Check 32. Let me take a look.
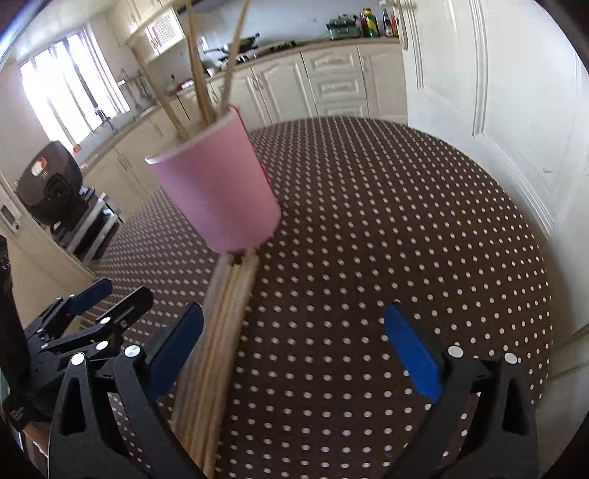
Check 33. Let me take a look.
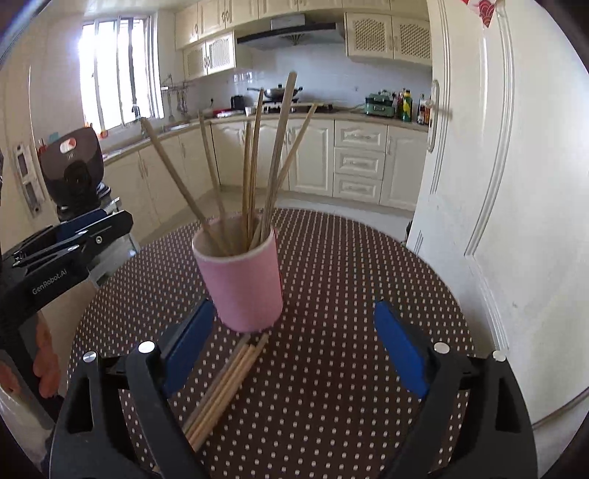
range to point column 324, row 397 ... 15.7 centimetres
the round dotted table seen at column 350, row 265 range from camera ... 28.9 centimetres
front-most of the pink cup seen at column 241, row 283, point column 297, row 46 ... The pink cup seen at column 241, row 283
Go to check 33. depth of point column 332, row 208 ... 165.9 centimetres
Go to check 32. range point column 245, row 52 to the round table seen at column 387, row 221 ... 182.7 centimetres
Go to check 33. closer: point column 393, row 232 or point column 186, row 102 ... Point column 393, row 232
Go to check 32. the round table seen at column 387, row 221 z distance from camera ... 16.1 centimetres
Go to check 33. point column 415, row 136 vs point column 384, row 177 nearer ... Point column 415, row 136
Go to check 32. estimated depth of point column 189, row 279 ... 17.9 centimetres
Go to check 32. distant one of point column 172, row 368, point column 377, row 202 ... Point column 377, row 202
